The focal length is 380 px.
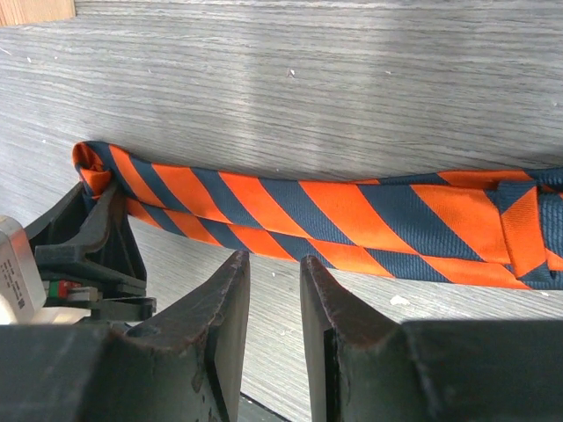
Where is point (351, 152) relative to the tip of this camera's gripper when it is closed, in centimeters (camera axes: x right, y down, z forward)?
(3.6, -4.7, 2.9)

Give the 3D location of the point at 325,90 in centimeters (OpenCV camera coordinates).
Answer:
(2.0, -5.4, 17.1)

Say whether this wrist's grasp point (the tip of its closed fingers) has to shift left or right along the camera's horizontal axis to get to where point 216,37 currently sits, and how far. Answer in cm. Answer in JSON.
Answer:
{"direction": "left", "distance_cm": 2.9}

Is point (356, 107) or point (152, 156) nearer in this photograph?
point (356, 107)

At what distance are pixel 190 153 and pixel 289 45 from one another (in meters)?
0.099

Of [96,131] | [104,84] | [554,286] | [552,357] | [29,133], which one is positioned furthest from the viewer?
[29,133]

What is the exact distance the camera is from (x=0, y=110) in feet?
1.125

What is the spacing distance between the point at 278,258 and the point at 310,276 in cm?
13.0

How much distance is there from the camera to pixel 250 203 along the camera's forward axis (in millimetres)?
215

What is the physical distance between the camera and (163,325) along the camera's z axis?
76 millimetres

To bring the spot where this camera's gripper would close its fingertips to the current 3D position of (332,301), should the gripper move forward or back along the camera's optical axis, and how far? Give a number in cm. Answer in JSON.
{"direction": "back", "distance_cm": 5.6}

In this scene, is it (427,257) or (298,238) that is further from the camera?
(298,238)

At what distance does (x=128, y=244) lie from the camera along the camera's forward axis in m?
0.273

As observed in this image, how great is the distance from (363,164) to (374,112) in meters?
0.026

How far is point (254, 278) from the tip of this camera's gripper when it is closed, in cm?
12.0

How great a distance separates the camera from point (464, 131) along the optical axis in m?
0.148

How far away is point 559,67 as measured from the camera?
123mm

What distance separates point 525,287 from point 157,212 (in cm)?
22.5

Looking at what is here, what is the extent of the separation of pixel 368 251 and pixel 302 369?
0.144 metres

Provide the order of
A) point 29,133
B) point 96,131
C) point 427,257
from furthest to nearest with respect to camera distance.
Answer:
point 29,133 → point 96,131 → point 427,257

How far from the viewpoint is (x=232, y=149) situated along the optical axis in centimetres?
21.6

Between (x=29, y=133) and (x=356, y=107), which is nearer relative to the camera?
(x=356, y=107)

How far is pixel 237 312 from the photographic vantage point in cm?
10.4

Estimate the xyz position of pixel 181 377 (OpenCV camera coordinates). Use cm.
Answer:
(-1.3, 2.2, 5.0)

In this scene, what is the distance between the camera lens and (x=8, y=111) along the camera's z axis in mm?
336

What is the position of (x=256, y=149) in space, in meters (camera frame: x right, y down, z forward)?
(-0.014, -0.034, 0.208)

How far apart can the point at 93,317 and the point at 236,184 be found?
3.96 inches
